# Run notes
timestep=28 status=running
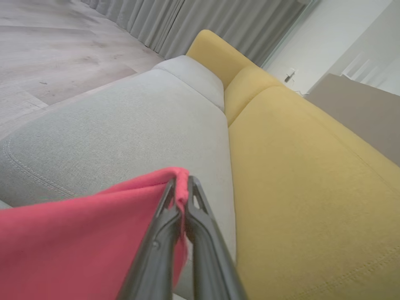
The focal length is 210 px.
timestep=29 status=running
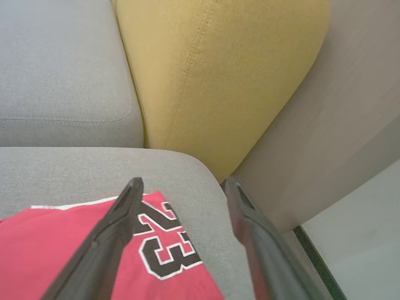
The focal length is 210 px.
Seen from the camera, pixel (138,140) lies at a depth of 502 mm.
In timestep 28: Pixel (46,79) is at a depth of 1083 mm.
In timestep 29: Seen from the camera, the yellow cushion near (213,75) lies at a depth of 391 mm.
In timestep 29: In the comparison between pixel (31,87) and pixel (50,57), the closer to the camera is pixel (31,87).
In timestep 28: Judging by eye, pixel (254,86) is 1438 mm from the camera.
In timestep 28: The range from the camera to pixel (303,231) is 411 mm.
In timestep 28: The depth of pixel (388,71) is 1332 mm.
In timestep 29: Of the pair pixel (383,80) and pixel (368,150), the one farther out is pixel (368,150).
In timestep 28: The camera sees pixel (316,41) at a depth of 1872 mm.
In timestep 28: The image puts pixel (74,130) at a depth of 413 mm.
